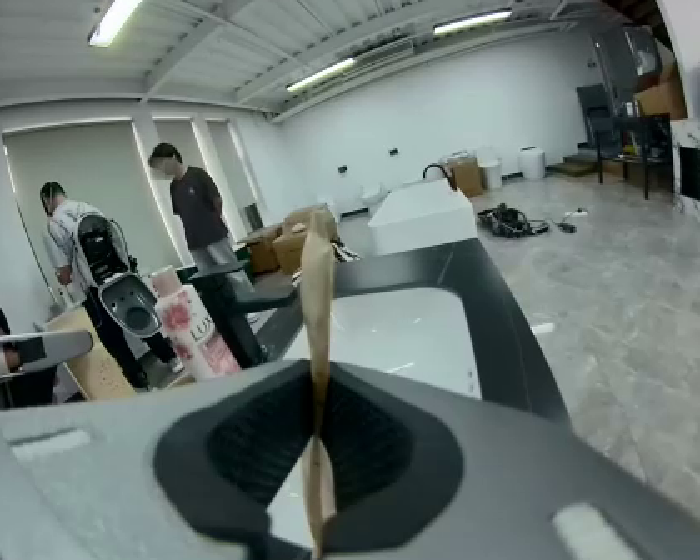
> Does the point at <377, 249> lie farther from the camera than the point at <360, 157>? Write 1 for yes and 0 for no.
0
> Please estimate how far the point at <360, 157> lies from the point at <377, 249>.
3.42 m.
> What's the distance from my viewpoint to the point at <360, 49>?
3.11 m.
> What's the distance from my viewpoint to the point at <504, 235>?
2.28 m.
